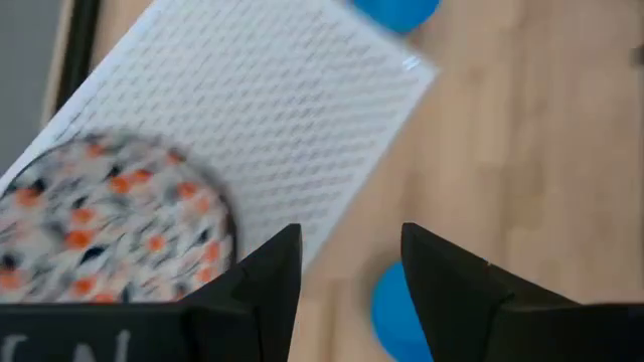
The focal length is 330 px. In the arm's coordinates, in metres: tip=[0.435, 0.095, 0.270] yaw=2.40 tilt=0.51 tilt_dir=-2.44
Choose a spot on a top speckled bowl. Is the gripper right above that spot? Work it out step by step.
Top speckled bowl: pixel (106, 233)
Where the gripper would land: (325, 238)
Gap right in the image ≈ -0.137 m
Gap up in the image ≈ 0.003 m
Image right, in the arm's axes = (cos(yaw), sin(yaw)) = (cos(2.40), sin(2.40)) = (-0.737, 0.675)
Image up, in the arm's axes = (-sin(yaw), cos(yaw)) = (-0.675, -0.737)
Move = gap right × image right + gap up × image up = -0.137 × (-0.737, 0.675) + 0.003 × (-0.675, -0.737) = (0.099, -0.095) m
Goal = tip + move = (0.435, 0.095) + (0.099, -0.095) = (0.534, 0.000) m
Length of the move = √(0.099² + (-0.095)²) = 0.137 m
Lined up (within 0.02 m)? 0.137 ≥ 0.02, so no
